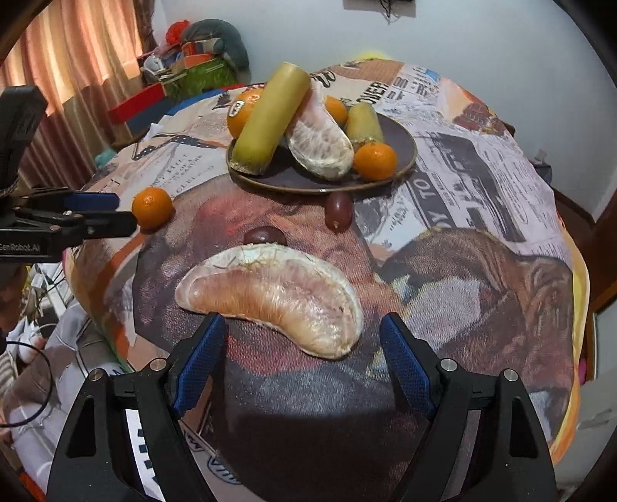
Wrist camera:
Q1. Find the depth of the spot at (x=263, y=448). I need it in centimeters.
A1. ~8.2 centimetres.

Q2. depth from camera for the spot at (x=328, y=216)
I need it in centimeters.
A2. ~15.5 centimetres.

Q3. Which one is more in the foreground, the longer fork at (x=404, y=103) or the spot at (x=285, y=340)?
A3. Not in the image.

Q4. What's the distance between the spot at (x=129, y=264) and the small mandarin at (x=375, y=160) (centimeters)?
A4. ~20.0 centimetres.

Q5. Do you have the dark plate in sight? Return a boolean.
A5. True

